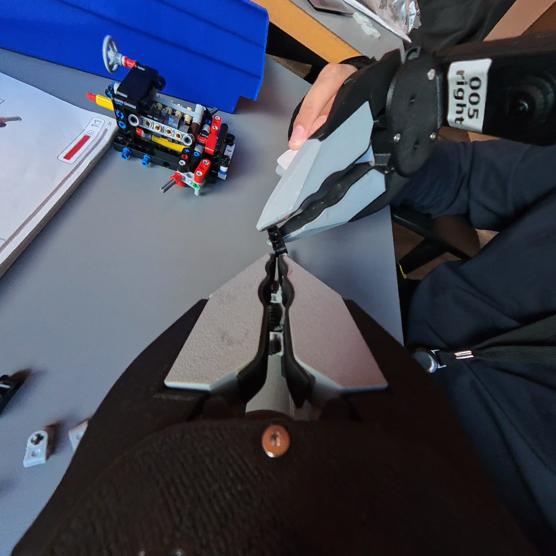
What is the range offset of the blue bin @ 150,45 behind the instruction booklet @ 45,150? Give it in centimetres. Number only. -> 3.5
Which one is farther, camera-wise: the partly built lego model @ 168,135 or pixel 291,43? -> pixel 291,43
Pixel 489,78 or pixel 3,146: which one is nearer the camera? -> pixel 489,78
